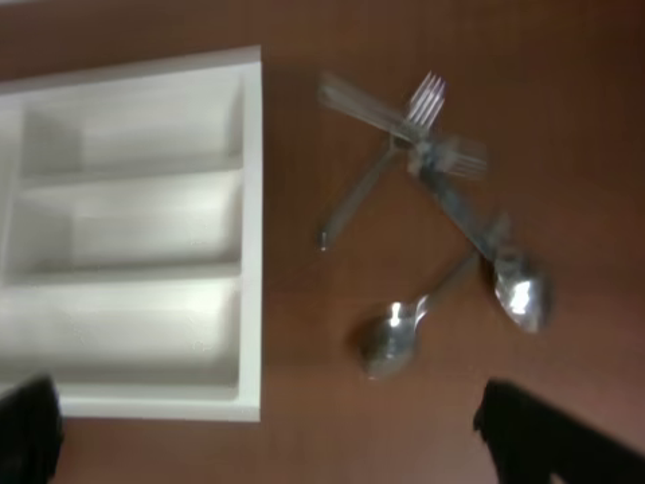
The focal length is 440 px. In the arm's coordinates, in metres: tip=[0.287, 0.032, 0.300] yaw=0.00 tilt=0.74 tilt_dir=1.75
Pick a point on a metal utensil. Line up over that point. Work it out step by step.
Metal utensil: pixel (386, 348)
Going straight down, the gripper lands at: (325, 380)
Offset right in the image ≈ 0.054 m
Offset up in the image ≈ 0.027 m
Image right, in the arm's axes = (cos(yaw), sin(yaw)) = (cos(0.00), sin(0.00)) = (1.000, 0.000)
Image up, in the arm's axes = (-sin(yaw), cos(yaw)) = (0.000, 1.000)
Move = offset right × image right + offset up × image up = 0.054 × (1.000, 0.000) + 0.027 × (0.000, 1.000) = (0.054, 0.027) m
Target = tip + move = (0.287, 0.032) + (0.054, 0.027) = (0.341, 0.059) m
Distance to move = √(0.054² + 0.027²) = 0.060 m
Lined up before moving (within 0.02 m)? 0.060 ≥ 0.02, so no
